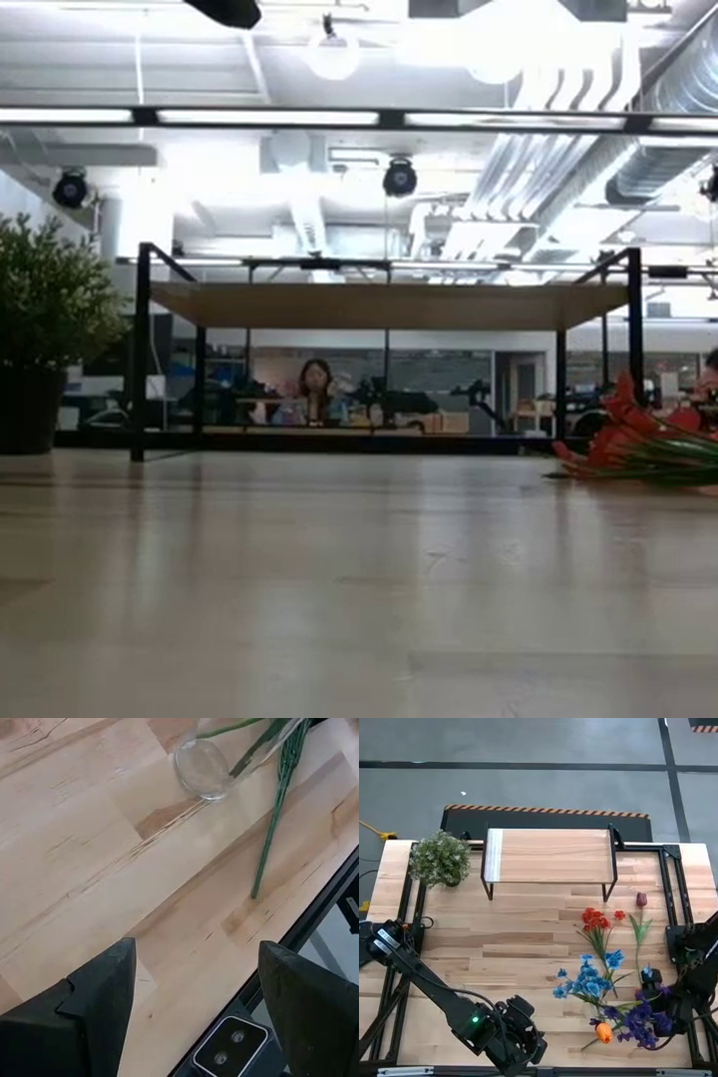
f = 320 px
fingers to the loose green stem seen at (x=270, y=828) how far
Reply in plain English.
The loose green stem seen at (x=270, y=828) is located 22.1 cm from the end effector's fingertips.
